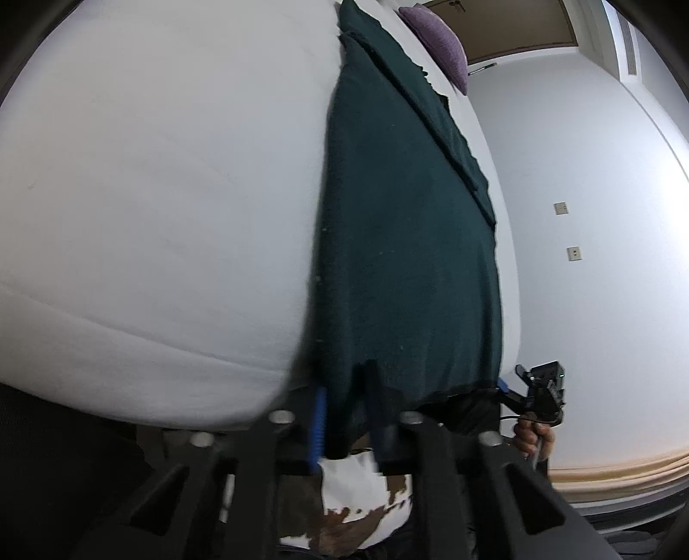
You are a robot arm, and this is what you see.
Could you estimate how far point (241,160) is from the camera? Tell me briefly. The distance between the lens and point (241,160) is 0.087 m.
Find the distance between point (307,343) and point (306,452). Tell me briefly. The straight-line distance between point (307,343) and point (306,452) is 0.050 m.
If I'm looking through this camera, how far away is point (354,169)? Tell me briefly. Point (354,169) has a depth from the camera of 0.136 m.
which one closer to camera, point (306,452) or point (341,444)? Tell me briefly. Looking at point (306,452) and point (341,444), what sits nearer the lens is point (306,452).
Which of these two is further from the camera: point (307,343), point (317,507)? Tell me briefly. Ranking point (307,343) and point (317,507) by depth, the farther comes out as point (317,507).
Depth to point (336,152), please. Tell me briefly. The range from the camera to point (336,152) is 0.127 m.
